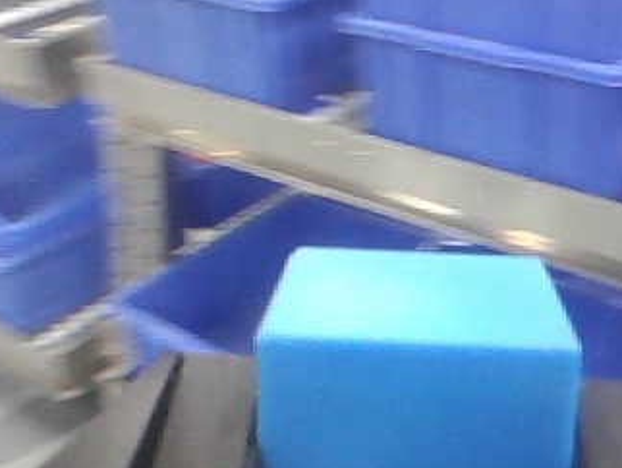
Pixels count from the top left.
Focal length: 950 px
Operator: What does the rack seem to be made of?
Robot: Metal
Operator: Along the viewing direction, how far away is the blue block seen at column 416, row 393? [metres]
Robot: 0.10
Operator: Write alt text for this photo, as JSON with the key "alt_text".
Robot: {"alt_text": "A bright blue block in front of a metal rack holding darker blue bins"}
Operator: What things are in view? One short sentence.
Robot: A light blue block, several darker blue bins and a metal rack are in view.
